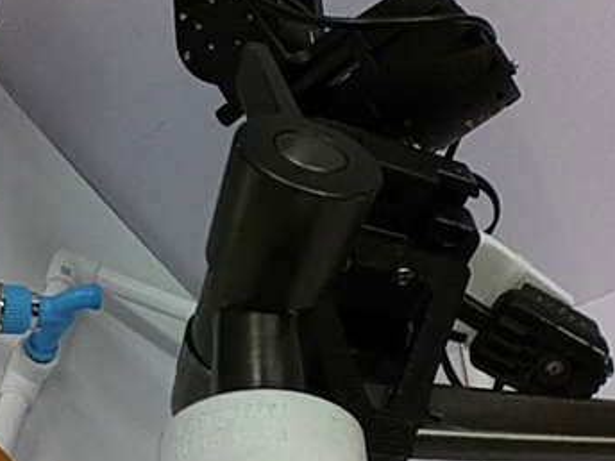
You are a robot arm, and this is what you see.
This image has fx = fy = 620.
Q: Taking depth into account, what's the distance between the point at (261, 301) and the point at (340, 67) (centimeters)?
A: 17.3 cm
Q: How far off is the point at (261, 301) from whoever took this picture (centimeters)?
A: 12.0 cm
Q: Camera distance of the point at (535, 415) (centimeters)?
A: 17.8 cm
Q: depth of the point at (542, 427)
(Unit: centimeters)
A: 17.5 cm
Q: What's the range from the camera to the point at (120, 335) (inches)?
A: 26.5 in
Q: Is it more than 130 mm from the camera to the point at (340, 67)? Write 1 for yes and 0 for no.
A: 1
